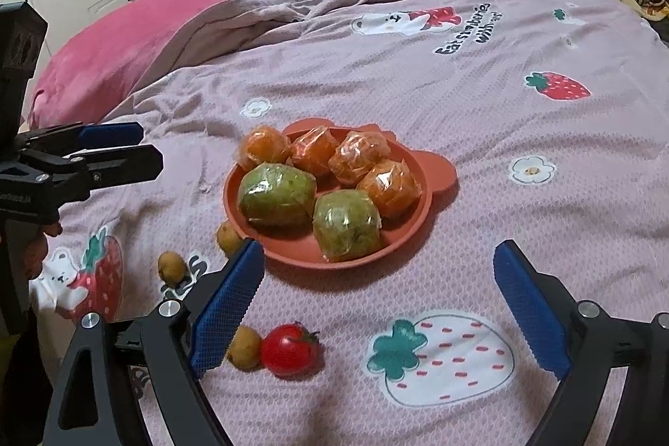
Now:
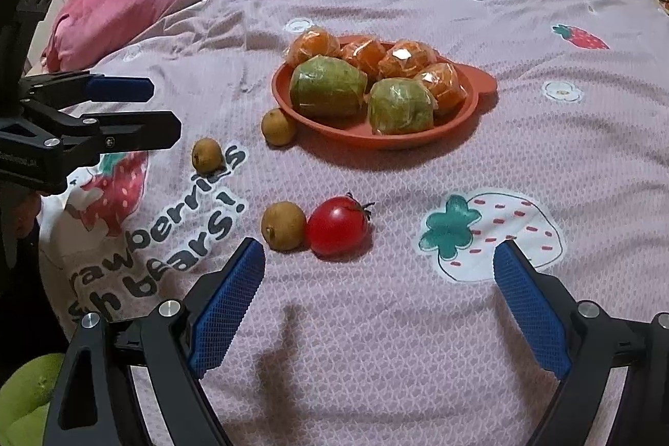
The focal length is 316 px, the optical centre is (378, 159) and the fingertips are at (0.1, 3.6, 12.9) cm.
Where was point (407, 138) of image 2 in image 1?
[349, 265]
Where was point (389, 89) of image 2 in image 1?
[326, 214]
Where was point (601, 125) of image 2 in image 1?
[574, 209]
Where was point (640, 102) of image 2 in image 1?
[622, 164]
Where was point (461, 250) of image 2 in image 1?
[408, 371]
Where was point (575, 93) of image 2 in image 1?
[546, 169]
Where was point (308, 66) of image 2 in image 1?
[253, 177]
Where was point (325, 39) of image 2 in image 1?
[270, 141]
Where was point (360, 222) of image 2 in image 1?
[307, 351]
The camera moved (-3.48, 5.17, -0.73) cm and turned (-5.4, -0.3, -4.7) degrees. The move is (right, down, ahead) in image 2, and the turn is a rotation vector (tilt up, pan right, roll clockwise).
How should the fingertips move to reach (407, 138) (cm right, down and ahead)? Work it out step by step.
In image 1: (349, 265)
Lens distortion: small
Corrected for the turn = (349, 265) rotated by (5.4, 0.3, 4.7) degrees = (344, 230)
Parallax in y = 230 - 138 = 92 px
Pixels from centre = 230 - 159 = 71 px
Depth = (focal length · move down - pixels from centre · move ahead) / parallax = (316 · 5.17 - 71 · (-0.73)) / 92 = (1633.72 - (-51.83)) / 92 = 1685.55 / 92 = 18.3 cm
Right of the camera = (x - centre x) · depth / focal length = (407 - 378) · 18.3 / 316 = 1.7 cm
Down from the camera = (y - centre y) · depth / focal length = (138 - 159) · 18.3 / 316 = -1.2 cm
Offset = (right, down, depth) - fingertips = (1.7, -1.2, 18.3) - (0.1, 3.6, 12.9) = (1.6, -4.8, 5.4) cm
If I closed now, would that point be between the fingertips? no
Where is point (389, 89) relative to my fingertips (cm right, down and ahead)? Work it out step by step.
In image 1: (326, 214)
Lens distortion: small
Corrected for the turn = (326, 214) rotated by (5.4, 0.3, 4.7) degrees = (325, 179)
Parallax in y = 179 - 89 = 90 px
Pixels from centre = 179 - 159 = 20 px
Depth = (focal length · move down - pixels from centre · move ahead) / parallax = (316 · 5.17 - 20 · (-0.73)) / 90 = (1633.72 - (-14.6)) / 90 = 1648.32 / 90 = 18.3 cm
Right of the camera = (x - centre x) · depth / focal length = (389 - 378) · 18.3 / 316 = 0.6 cm
Down from the camera = (y - centre y) · depth / focal length = (89 - 159) · 18.3 / 316 = -4.1 cm
Offset = (right, down, depth) - fingertips = (0.6, -4.1, 18.3) - (0.1, 3.6, 12.9) = (0.5, -7.7, 5.4) cm
If I closed now, would that point be between the fingertips? no
